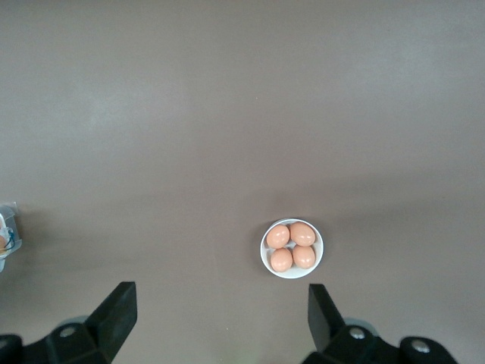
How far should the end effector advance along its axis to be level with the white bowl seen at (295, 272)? 38.1cm
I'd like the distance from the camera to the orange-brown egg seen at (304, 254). 54.3cm
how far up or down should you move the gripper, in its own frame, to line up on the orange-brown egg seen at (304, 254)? down: 11.5cm
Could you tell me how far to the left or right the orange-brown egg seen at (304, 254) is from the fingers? right: 12.5cm
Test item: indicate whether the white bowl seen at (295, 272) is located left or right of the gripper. right
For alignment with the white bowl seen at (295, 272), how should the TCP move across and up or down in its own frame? right: 11.3cm, then down: 15.7cm
